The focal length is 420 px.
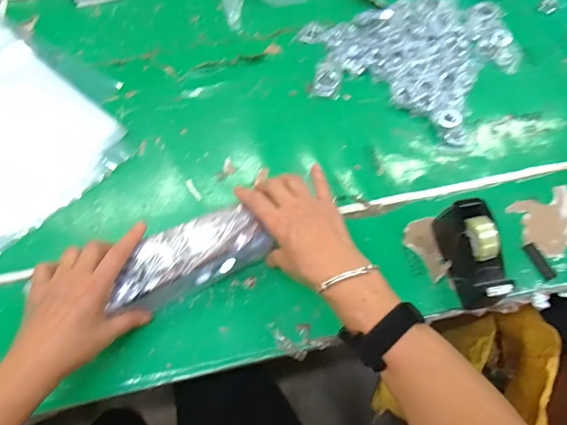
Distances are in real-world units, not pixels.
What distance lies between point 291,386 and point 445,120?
2.423 feet

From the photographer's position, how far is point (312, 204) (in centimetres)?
43.5

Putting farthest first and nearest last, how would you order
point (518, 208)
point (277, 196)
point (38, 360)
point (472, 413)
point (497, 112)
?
1. point (497, 112)
2. point (518, 208)
3. point (277, 196)
4. point (38, 360)
5. point (472, 413)

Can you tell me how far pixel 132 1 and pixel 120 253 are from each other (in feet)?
1.602

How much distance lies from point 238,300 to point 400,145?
300mm

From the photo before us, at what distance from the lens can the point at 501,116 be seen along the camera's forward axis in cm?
58.9

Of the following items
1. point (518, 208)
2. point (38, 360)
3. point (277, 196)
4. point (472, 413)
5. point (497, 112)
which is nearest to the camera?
point (472, 413)

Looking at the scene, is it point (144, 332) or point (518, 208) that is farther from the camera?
point (518, 208)

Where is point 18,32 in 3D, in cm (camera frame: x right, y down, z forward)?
(-41.9, -28.5, 66.8)

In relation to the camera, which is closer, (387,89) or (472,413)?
(472,413)

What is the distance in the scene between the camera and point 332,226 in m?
0.417

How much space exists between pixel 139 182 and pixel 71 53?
0.883 feet

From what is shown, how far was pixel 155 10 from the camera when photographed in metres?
0.700

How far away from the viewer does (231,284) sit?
49.1 cm

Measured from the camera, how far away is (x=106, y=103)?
606 millimetres

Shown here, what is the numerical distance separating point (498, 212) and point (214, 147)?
0.382m

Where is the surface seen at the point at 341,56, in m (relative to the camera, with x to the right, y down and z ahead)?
(0.088, -0.237, 0.632)

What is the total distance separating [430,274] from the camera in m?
0.493

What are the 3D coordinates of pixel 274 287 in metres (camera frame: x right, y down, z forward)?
(-0.010, 0.088, 0.489)

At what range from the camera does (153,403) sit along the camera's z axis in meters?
1.027

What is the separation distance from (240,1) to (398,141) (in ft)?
1.122

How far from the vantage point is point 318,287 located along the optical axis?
391 mm
